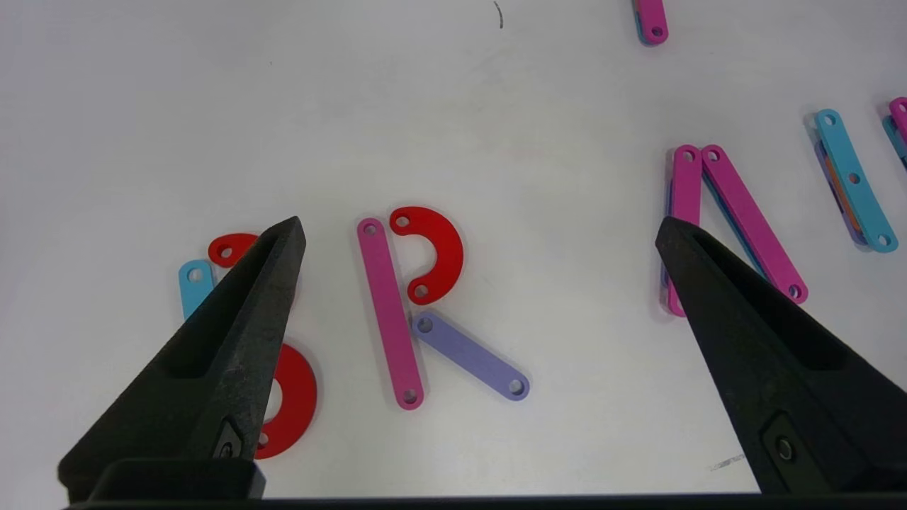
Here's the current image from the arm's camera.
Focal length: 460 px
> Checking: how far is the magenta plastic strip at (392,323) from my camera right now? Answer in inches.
About 11.8 in.
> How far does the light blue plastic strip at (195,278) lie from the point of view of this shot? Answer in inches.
About 11.7 in.
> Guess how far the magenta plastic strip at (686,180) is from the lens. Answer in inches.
About 13.2 in.
